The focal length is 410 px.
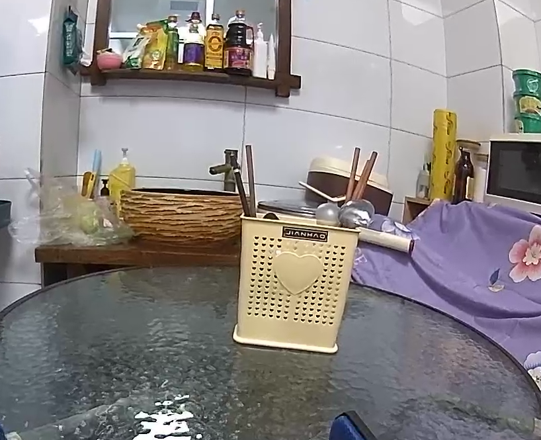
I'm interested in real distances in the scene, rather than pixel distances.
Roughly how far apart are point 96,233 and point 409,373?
2.799 ft

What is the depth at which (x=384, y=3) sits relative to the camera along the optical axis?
1.53 metres

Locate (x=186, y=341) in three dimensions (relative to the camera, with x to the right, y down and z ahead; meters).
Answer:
(-0.100, 0.147, 0.472)

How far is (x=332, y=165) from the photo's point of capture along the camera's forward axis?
134.0 centimetres

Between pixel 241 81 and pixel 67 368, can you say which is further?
pixel 241 81

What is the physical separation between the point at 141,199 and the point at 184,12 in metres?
0.82

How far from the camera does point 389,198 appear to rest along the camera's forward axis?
4.520 ft

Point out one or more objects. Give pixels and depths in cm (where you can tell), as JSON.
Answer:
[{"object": "round glass table", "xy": [102, 357]}, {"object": "cream perforated utensil holder", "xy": [293, 289], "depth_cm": 47.5}, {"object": "microwave", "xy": [540, 176]}]

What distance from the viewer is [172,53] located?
1309 millimetres

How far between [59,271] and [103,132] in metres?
0.58

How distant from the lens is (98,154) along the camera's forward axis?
1311mm

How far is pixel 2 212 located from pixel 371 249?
0.97 metres

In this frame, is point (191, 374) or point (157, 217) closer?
point (191, 374)

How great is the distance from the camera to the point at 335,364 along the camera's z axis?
462 millimetres

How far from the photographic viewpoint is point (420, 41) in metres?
1.59

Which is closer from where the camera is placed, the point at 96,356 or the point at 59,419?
the point at 59,419

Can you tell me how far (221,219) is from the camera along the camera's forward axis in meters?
1.07

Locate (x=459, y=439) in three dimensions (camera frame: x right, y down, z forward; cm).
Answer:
(19.7, 19.3, 32.2)
